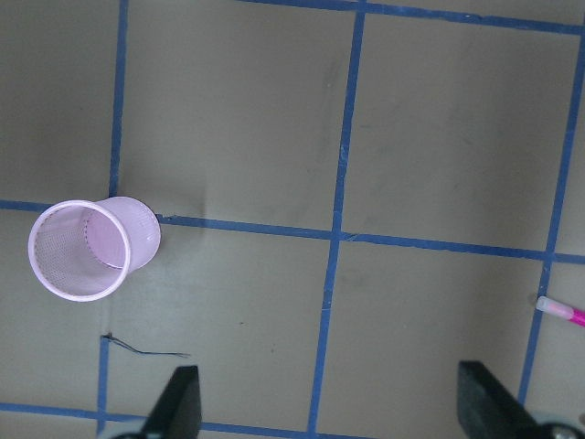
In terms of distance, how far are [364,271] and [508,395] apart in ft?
1.155

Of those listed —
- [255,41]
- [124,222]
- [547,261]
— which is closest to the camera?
[124,222]

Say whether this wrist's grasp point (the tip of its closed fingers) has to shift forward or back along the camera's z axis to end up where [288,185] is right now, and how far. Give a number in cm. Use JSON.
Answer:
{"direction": "forward", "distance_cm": 29.9}

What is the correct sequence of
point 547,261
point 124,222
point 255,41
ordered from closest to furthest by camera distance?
point 124,222, point 255,41, point 547,261

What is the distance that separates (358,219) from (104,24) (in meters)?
0.337

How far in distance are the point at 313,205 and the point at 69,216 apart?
24.4 cm

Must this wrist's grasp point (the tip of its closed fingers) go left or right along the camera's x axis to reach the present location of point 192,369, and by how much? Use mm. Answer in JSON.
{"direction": "left", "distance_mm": 45}

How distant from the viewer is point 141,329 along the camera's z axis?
1.572ft

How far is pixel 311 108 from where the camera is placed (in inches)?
17.67

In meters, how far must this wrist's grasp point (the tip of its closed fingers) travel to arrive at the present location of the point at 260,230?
0.313

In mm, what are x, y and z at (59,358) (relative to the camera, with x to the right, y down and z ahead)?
(-273, 163, 483)

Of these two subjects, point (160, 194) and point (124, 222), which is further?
point (160, 194)

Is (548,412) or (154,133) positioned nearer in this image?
(154,133)

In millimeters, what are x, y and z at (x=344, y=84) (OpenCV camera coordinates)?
(49, -139, 446)

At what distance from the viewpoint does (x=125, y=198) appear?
0.454 m

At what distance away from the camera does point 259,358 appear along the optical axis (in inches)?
19.06

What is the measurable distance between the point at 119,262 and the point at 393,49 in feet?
1.225

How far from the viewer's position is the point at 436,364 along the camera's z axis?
1.593ft

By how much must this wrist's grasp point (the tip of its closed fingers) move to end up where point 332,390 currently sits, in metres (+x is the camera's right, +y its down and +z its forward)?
(0.029, 0.142, 0.330)

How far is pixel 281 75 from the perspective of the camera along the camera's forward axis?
1.458 feet

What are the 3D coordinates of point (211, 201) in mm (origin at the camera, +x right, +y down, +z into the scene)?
(-94, -16, 461)

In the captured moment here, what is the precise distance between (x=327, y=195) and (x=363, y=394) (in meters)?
0.236

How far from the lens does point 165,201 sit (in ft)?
1.513

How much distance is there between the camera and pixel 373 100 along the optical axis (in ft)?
1.470

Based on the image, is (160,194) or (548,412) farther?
(548,412)

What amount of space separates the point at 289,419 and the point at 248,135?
329mm

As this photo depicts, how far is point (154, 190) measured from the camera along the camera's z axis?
1.508ft
